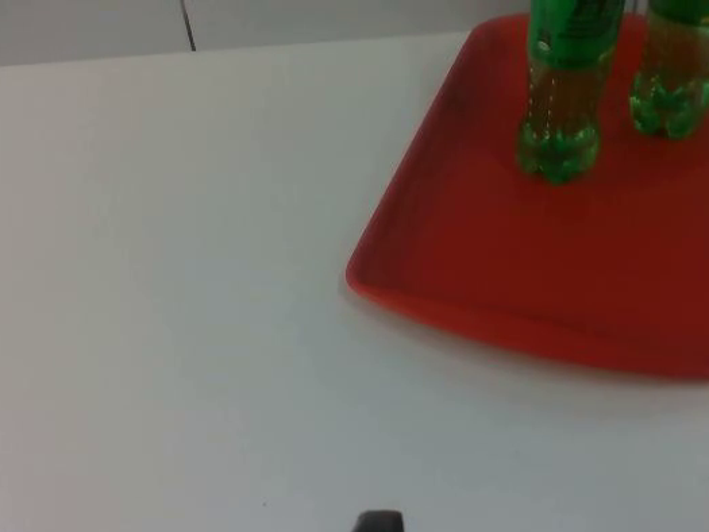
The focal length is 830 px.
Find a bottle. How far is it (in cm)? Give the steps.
Pixel: (571, 33)
Opposite edges: (528, 83), (601, 92)
Size in the image = sqrt((601 - 528)^2 + (92 - 83)^2) = 74 px
True size: about 4.9 cm
Distance from the camera = focal length * true size / size in the image = 830 * 4.9 / 74 = 55.0 cm
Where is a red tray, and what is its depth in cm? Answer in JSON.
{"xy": [625, 266], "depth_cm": 55.2}
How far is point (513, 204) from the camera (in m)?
0.593
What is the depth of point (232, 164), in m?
0.627
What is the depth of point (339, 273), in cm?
55.3
